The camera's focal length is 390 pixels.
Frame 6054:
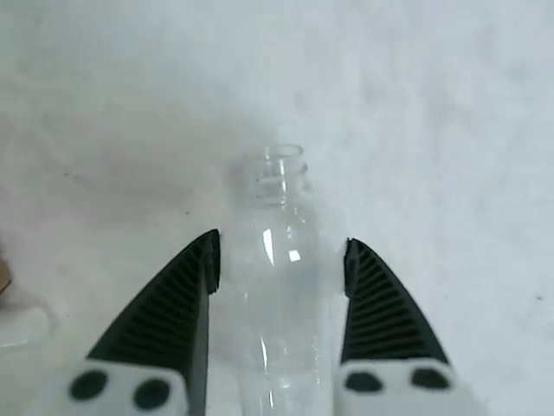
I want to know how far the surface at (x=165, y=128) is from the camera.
138 mm
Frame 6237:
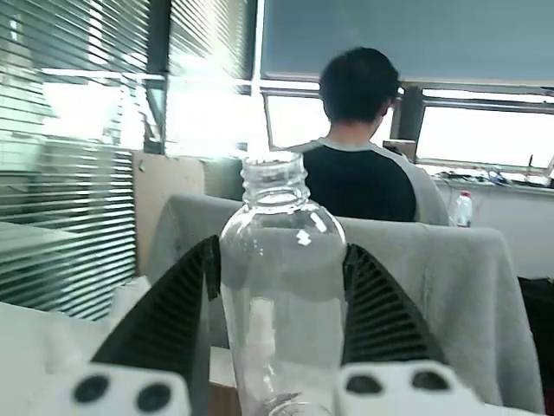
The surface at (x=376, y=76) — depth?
807 mm
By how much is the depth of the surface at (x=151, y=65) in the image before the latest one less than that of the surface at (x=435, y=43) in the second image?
2015 mm
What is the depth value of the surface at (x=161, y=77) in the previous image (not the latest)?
130 mm
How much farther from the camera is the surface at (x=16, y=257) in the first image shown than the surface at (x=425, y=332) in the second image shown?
69 mm
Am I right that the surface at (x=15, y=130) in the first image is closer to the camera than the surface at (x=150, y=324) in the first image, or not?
nope
